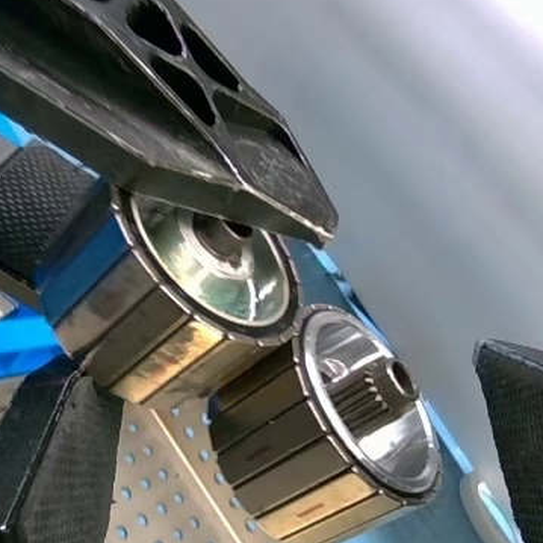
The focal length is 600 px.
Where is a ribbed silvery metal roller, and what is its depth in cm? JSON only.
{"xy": [324, 440], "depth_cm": 9.1}
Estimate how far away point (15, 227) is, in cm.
10.8
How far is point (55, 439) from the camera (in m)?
0.07
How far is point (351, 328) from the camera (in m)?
0.10
